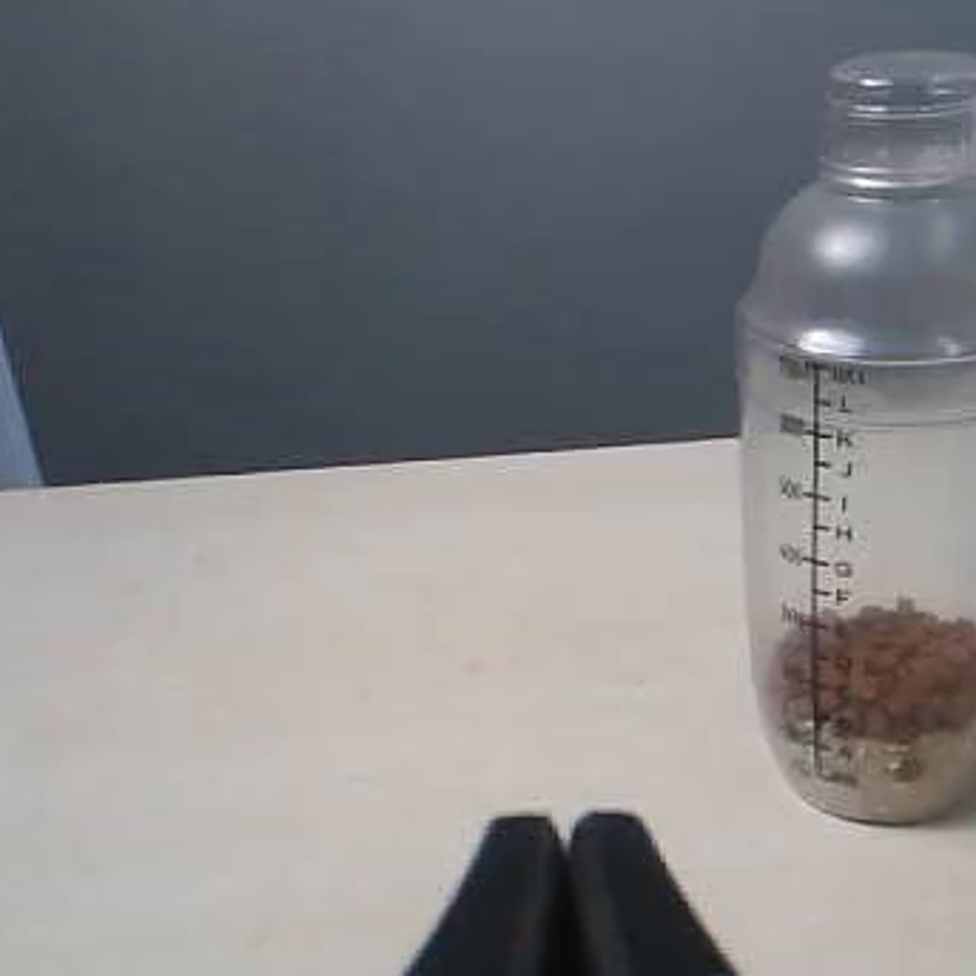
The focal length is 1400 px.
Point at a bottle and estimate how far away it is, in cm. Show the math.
Pixel: (894, 442)
Endpoints: (902, 55), (902, 823)
Span in pixels = 823 - 55 = 768 px
Actual span ~ 22.3 cm
Depth = focal length * actual span / span in pixels = 1400 * 22.3 / 768 = 40.7 cm
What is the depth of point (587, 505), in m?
0.660
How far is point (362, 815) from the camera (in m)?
0.462
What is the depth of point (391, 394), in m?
1.042
